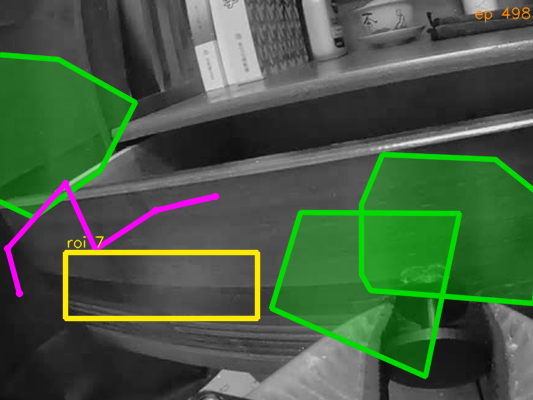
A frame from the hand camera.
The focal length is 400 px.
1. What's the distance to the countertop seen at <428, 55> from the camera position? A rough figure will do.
It's roughly 231 mm from the lens.
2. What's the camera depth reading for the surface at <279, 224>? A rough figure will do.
Roughly 152 mm.
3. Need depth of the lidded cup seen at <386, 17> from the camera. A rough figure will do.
Roughly 399 mm.
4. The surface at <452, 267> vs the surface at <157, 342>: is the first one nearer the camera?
yes
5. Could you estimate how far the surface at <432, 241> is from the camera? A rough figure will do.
Somewhere near 133 mm.
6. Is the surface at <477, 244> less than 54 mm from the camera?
no
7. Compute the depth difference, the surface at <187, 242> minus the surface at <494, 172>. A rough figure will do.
66 mm, approximately.
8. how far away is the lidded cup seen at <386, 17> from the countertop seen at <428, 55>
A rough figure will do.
Approximately 212 mm.
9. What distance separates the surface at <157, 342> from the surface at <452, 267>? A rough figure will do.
That's roughly 198 mm.
